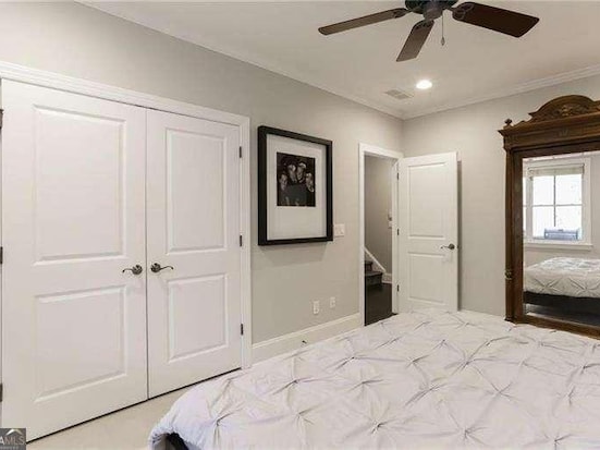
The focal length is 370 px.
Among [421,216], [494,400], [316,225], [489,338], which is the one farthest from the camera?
[421,216]

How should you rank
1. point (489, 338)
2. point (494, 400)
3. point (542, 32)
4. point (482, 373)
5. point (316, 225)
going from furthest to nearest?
point (316, 225), point (542, 32), point (489, 338), point (482, 373), point (494, 400)

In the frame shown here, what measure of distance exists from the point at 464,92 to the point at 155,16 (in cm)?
313

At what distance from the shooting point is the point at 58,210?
89.1 inches

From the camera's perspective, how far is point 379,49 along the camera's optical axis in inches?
119

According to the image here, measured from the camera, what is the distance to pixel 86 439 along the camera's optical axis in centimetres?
218

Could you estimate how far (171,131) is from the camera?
8.92 feet

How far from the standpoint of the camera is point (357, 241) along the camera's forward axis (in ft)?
13.8

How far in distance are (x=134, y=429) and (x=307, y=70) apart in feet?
10.3

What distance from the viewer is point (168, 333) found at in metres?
2.71

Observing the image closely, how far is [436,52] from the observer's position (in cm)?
308

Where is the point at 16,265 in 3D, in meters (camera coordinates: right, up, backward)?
(-1.60, -0.23, -2.13)

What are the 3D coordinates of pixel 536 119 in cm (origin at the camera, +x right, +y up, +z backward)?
(226, 101, -349)

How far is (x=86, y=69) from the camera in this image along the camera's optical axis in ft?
7.76

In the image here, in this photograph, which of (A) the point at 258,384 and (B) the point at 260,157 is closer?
(A) the point at 258,384

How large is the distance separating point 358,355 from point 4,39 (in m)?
2.54

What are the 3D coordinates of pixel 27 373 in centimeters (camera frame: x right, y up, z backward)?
(-155, -85, -216)

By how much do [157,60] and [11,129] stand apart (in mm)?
1028

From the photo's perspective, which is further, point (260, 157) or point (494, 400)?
point (260, 157)

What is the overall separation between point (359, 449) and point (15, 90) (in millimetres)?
2493

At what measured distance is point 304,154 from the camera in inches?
141

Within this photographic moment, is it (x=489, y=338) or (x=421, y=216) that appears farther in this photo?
(x=421, y=216)

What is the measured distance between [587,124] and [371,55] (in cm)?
199
